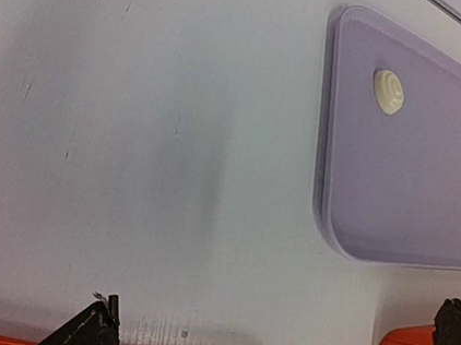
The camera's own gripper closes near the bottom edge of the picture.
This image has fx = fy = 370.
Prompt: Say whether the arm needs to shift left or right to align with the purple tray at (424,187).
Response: Right

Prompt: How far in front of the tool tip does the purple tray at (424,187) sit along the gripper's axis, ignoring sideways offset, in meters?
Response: 0.202 m

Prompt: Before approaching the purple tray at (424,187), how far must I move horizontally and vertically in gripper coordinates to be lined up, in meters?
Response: Right by 0.130 m, down by 0.085 m

